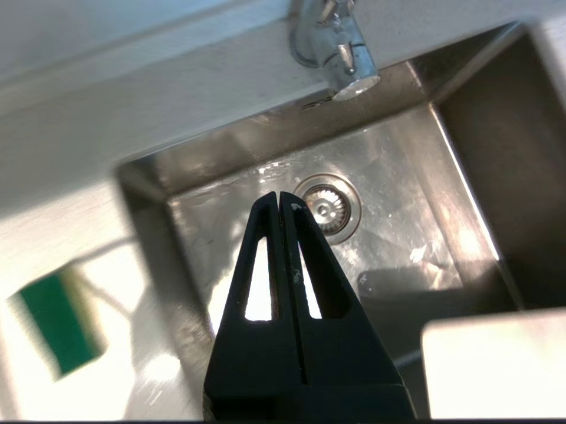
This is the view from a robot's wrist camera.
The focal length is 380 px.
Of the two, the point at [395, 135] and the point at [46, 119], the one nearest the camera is the point at [46, 119].
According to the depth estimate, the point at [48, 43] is 12.6 inches from the camera.
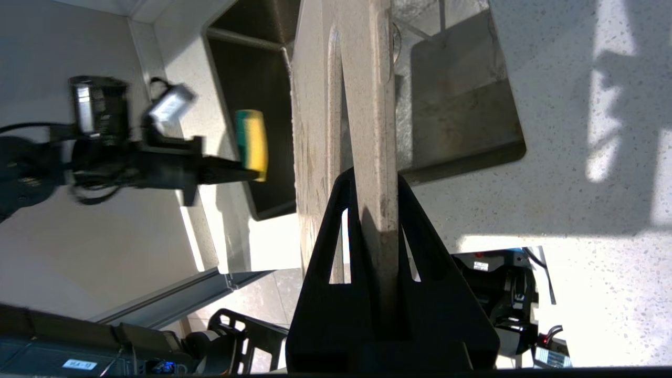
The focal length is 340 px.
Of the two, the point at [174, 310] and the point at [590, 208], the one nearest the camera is the point at [590, 208].
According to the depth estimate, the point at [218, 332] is 28.4 inches from the camera.
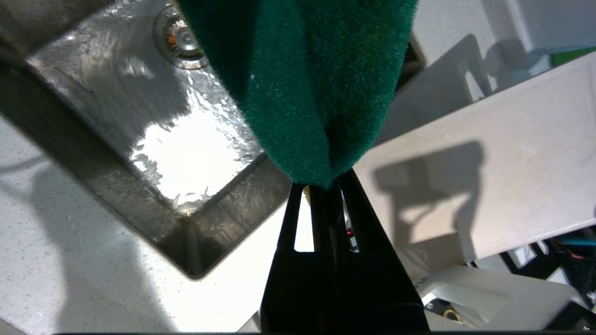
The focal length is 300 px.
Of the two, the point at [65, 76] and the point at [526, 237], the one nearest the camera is the point at [526, 237].
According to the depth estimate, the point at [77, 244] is 13.9 inches from the camera.
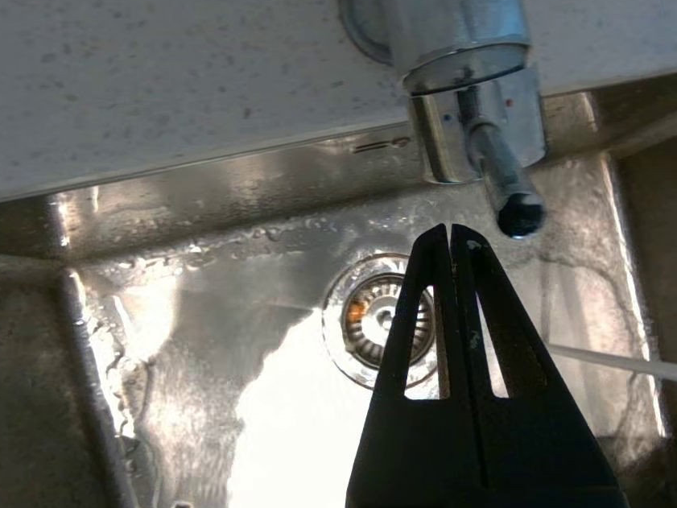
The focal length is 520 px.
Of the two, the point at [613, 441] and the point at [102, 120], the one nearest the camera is the point at [102, 120].
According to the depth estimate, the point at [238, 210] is 14.6 inches from the camera.
